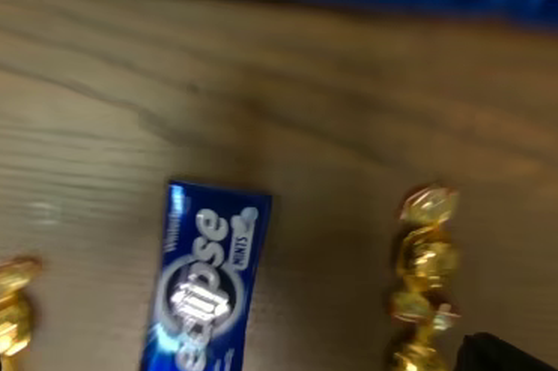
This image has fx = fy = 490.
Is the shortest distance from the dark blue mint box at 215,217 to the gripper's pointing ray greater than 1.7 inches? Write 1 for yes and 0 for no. 0
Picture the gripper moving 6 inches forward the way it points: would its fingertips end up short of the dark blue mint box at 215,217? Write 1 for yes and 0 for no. 0
